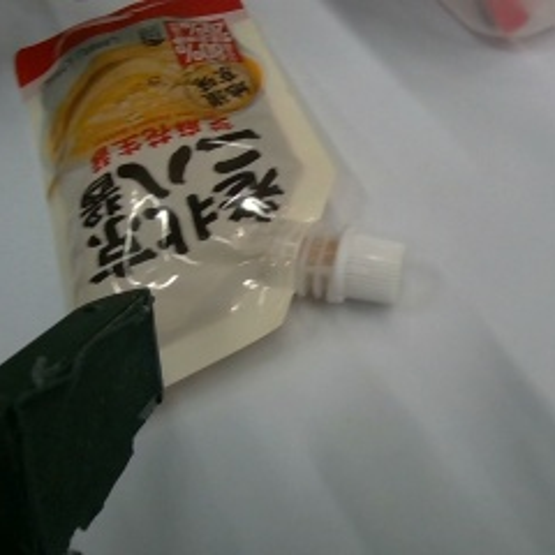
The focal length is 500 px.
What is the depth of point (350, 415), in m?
0.135
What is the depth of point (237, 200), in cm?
14.7
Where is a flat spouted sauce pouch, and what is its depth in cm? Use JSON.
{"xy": [153, 163], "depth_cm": 15.2}
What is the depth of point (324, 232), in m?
0.140
